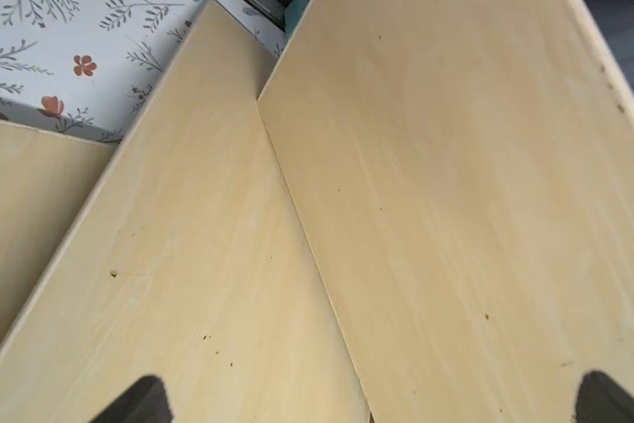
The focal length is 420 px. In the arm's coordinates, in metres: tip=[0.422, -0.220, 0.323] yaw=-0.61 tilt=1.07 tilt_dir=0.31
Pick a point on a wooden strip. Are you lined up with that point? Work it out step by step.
Wooden strip: pixel (179, 290)
Where the gripper would land, going straight down: (78, 336)
Offset right in the image: about 0.058 m
Offset up in the image: about 0.023 m
Image right, in the arm's axes = (cos(yaw), sin(yaw)) = (cos(-0.61), sin(-0.61)) = (0.820, -0.573)
Image up, in the arm's axes = (-sin(yaw), cos(yaw)) = (0.573, 0.820)
Move = offset right * image right + offset up * image up = 0.058 * (0.820, -0.573) + 0.023 * (0.573, 0.820) = (0.061, -0.014) m
New position = tip + move = (0.422, -0.220) + (0.061, -0.014) = (0.483, -0.234) m
Distance to move = sqrt(0.061^2 + (-0.014)^2) = 0.063 m
Lined up (within 0.02 m)? 0.063 >= 0.02, so no
